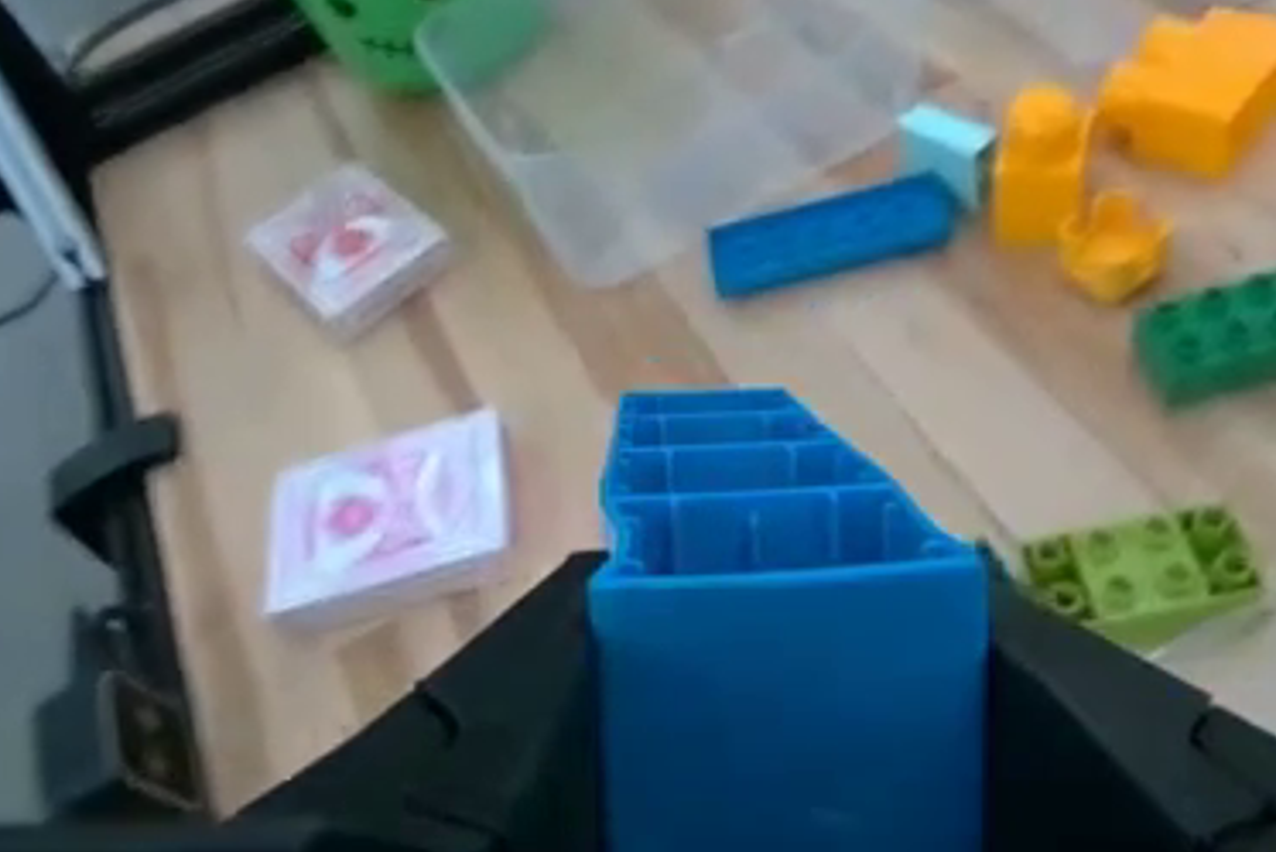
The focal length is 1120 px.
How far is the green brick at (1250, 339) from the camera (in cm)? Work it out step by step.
Real size ≈ 3.5 cm
Edge pixels: (1236, 283), (1261, 382)
Size in the image = √((1261 − 1236)² + (382 − 283)²) = 102 px
Distance from the camera = focal length × real size / size in the image = 1120 × 3.5 / 102 = 38.4 cm
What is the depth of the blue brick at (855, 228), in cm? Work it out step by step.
Real size ≈ 10.0 cm
Edge pixels: (713, 264), (952, 205)
Size in the image = √((952 − 713)² + (264 − 205)²) = 246 px
Distance from the camera = focal length × real size / size in the image = 1120 × 10.0 / 246 = 45.5 cm
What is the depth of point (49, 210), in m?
0.59
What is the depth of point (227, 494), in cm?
46.7
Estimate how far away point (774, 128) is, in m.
0.46
